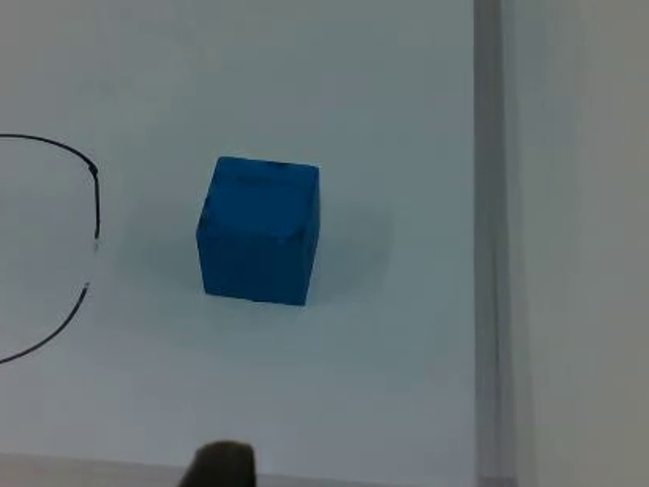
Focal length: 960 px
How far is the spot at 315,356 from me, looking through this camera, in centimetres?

44.3 cm

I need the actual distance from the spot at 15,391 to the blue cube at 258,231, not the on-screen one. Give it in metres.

0.134 m

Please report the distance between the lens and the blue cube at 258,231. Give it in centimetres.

42.5 cm

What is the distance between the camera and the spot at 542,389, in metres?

0.436 m

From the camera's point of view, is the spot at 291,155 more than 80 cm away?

no

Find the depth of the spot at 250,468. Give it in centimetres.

11.1 cm

